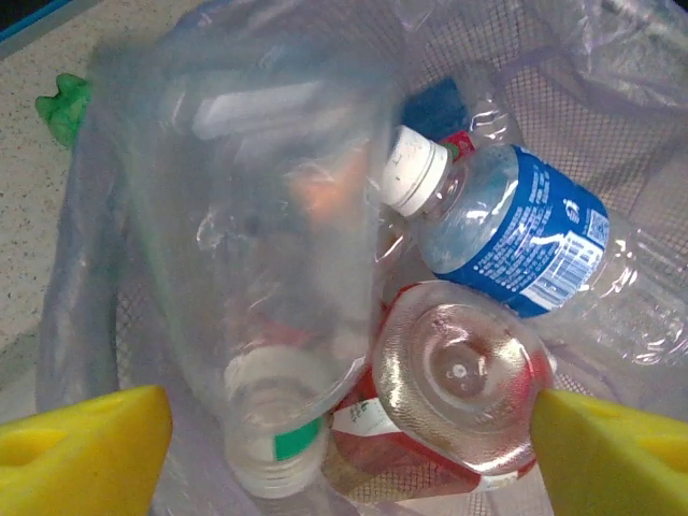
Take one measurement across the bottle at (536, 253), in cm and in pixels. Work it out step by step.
Actual size ≈ 5.3 cm
Endpoints: (508, 304), (575, 183)
Apparent size = sqrt((575 - 508)^2 + (304 - 183)^2) = 138 px
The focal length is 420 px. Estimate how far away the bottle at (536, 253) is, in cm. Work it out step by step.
Depth = focal length * actual size / apparent size = 420 * 5.3 / 138 = 16.1 cm
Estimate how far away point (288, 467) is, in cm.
13.8
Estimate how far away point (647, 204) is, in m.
0.196
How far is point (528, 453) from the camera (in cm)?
13.9
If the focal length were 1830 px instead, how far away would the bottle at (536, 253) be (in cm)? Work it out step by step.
Depth = focal length * actual size / apparent size = 1830 * 5.3 / 138 = 70.3 cm
